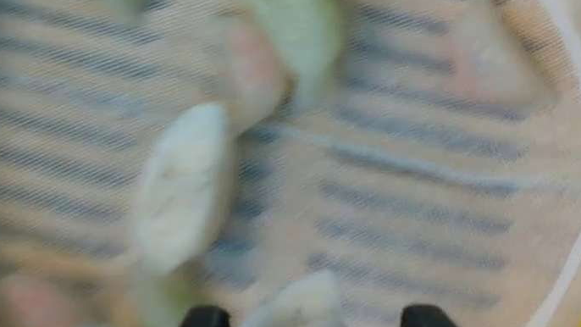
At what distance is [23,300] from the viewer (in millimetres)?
278

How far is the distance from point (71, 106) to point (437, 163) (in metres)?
0.138

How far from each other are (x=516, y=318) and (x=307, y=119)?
10.2 centimetres

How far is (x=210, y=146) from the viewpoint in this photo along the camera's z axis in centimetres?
26.5

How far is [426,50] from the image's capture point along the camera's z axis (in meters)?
0.286

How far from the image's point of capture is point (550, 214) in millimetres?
266

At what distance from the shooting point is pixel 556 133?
271mm

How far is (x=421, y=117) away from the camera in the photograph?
0.282 meters

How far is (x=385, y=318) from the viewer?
270mm

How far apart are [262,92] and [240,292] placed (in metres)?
0.072

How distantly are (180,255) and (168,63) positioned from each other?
74 millimetres

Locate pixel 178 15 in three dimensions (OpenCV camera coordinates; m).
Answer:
(-0.043, -0.056, 0.292)

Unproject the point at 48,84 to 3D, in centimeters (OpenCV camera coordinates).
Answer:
(-9.2, -3.0, 29.3)

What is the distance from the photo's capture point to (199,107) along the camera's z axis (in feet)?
0.883

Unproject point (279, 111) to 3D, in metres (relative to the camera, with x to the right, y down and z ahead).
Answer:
(-0.004, -0.019, 0.282)

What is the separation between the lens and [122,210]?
0.931ft

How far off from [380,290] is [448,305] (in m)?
0.024
